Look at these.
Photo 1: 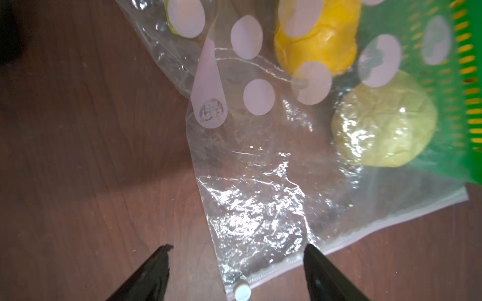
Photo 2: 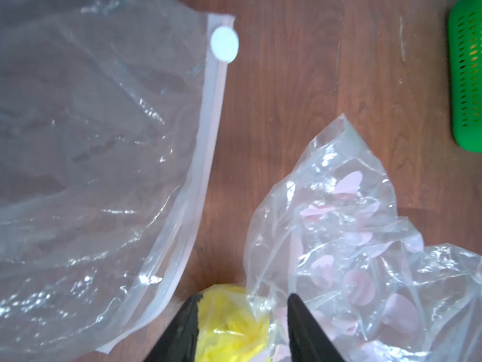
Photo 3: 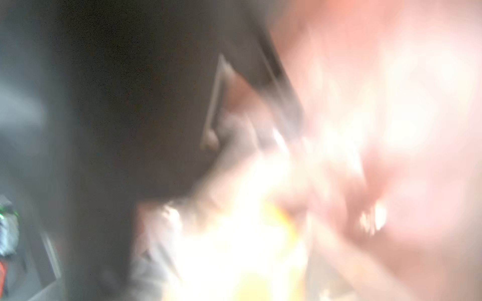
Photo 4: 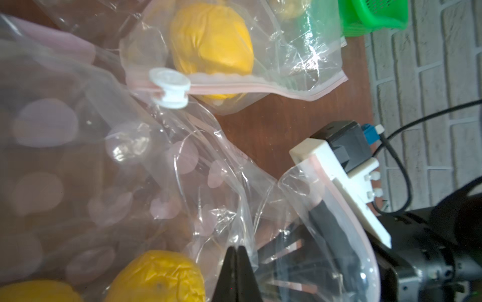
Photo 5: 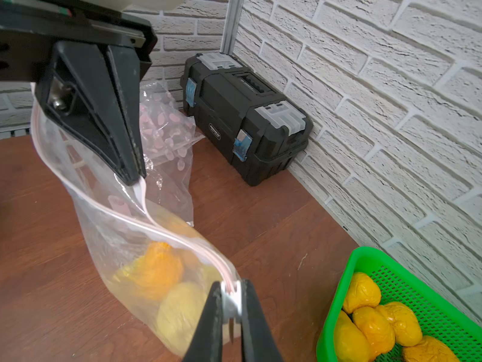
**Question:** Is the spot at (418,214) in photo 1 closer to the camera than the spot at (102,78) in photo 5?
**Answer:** No

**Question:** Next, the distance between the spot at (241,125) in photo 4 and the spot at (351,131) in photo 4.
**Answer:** 11.4 cm

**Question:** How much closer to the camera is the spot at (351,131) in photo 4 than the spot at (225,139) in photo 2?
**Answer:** 6.3 cm

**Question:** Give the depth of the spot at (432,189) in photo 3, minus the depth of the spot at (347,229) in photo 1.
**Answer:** -11.9 cm

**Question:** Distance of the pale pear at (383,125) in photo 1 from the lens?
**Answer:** 12.7 cm

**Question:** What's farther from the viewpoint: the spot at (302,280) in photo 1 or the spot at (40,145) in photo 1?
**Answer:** The spot at (302,280) in photo 1

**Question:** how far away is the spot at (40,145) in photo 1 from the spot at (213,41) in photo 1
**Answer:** 15.4 cm

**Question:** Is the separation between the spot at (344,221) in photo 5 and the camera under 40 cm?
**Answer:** No

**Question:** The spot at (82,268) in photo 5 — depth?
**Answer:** 35.8 cm

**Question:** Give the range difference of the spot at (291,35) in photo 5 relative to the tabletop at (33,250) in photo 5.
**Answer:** 22.9 cm

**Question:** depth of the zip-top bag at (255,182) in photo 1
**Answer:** 16.6 cm

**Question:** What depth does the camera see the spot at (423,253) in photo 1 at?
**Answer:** 23.6 cm

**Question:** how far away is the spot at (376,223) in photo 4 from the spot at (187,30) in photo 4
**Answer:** 18.6 cm

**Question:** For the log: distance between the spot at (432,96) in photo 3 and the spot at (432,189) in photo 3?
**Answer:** 4.1 cm

